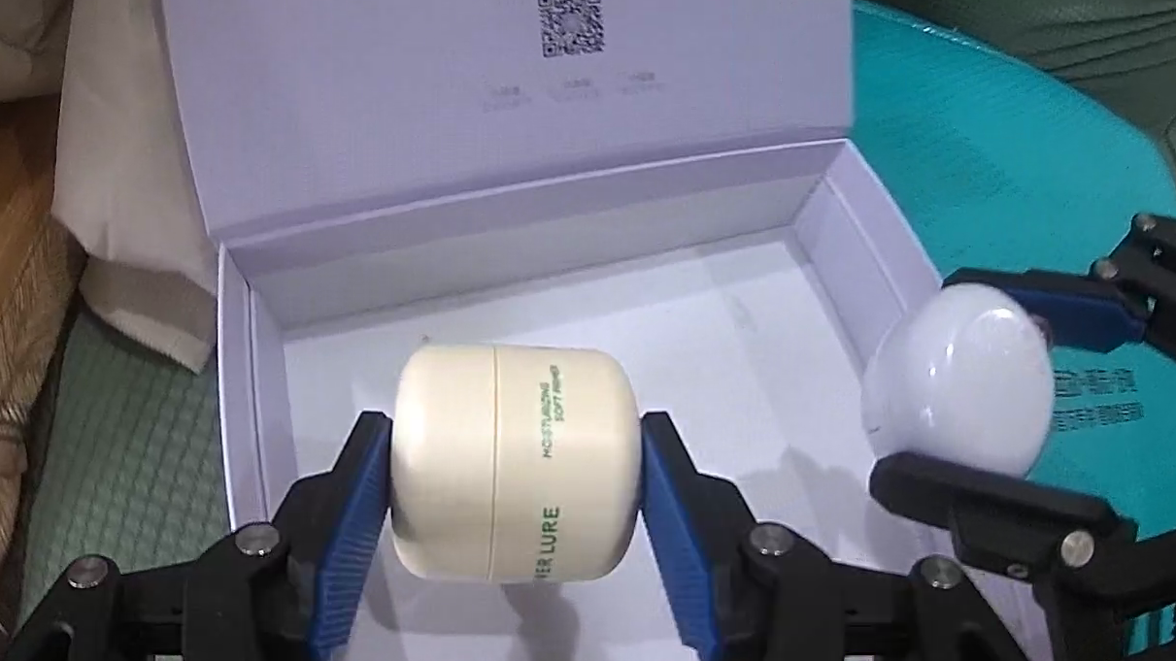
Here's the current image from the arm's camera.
Looking at this photo, is the open white box or the cream jar farther from where the picture was taken? Reply in plain English. Checking the open white box against the cream jar, the farther from the camera turns out to be the open white box.
The cream jar less wide than 0.07 m? Write 1 for yes and 0 for no. 1
Can you measure the open white box seen at column 736, row 304 to the cream jar seen at column 508, row 463? Reply in plain English. The Euclidean distance from the open white box to the cream jar measures 0.145 m.
